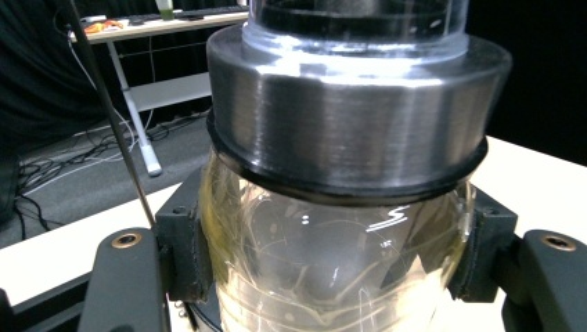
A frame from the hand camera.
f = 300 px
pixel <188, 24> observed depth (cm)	144
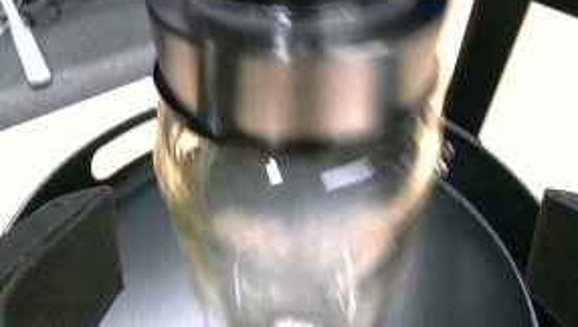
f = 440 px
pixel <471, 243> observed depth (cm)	23
